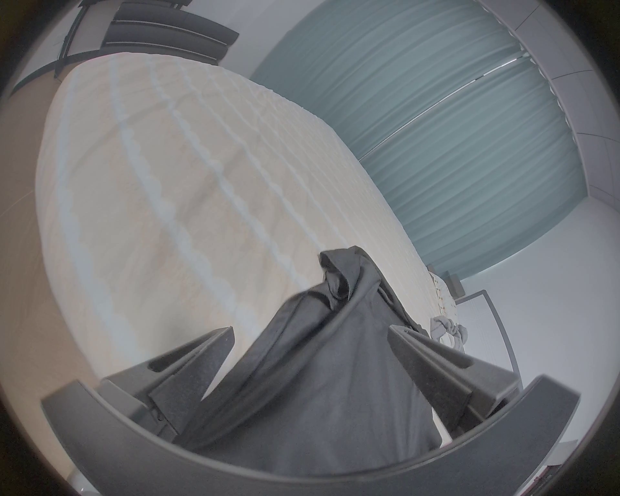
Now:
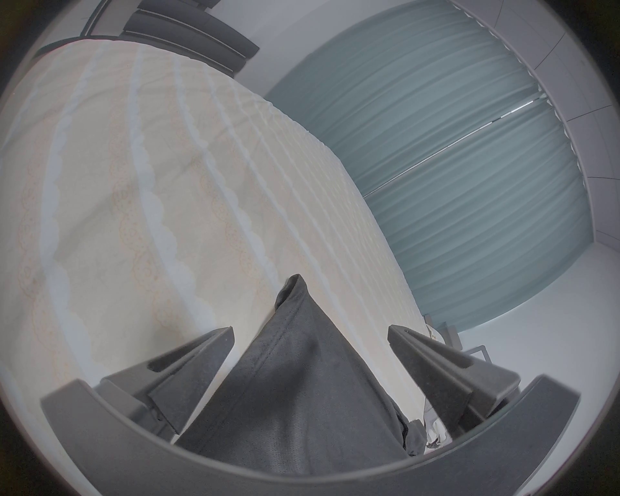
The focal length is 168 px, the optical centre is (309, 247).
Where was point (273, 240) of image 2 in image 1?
[306, 180]
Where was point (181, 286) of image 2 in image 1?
[277, 193]
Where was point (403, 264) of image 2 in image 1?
[403, 219]
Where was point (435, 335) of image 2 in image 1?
[438, 280]
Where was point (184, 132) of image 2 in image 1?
[244, 124]
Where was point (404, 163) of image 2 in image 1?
[393, 125]
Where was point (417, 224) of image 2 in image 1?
[411, 180]
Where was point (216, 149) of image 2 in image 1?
[263, 133]
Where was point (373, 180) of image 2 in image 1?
[367, 143]
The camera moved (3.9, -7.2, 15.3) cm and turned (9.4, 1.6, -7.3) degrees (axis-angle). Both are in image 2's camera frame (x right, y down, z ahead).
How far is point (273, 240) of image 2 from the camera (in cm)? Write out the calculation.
Match in image 1: (306, 180)
Lens distortion: small
Without the rotation = (306, 180) rotated by (-9.4, -1.6, 7.3) degrees = (308, 210)
Parallax in x = 308 - 273 = 35 px
Pixels from centre = 308 - 309 = -1 px
Depth = (focal length · move right - pixels from centre · move ahead) / parallax = (168 · 3.9 - (-1) · 15.3) / 35 = (655.2 - (-15.3)) / 35 = 670.5 / 35 = 19.2 cm
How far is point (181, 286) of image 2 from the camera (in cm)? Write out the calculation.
Match in image 1: (277, 193)
Lens distortion: too large to triangulate
Estimated depth ≈ 9.3 cm
